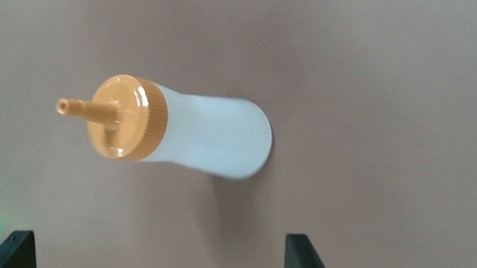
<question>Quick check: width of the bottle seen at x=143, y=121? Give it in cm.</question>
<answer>4.8</answer>
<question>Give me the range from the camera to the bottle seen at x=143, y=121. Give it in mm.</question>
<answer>250</answer>
